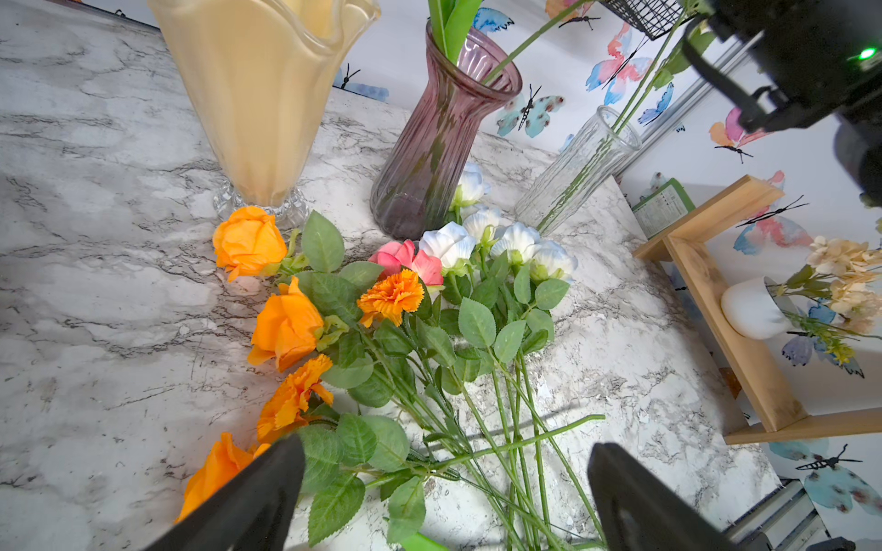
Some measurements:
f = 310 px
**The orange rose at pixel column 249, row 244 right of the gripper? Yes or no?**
no

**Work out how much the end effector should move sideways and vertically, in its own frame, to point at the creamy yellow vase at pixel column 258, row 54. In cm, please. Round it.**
left by 11 centimetres; up by 12 centimetres

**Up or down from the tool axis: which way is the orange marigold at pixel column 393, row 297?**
down

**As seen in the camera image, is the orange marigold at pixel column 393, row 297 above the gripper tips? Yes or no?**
yes

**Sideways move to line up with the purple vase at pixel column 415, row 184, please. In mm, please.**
left by 34 millimetres

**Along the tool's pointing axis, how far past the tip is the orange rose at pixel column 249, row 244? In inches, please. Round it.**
around 8 inches

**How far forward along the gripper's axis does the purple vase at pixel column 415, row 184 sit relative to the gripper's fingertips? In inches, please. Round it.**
around 12 inches

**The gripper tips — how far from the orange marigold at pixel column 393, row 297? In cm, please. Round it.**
around 20 centimetres

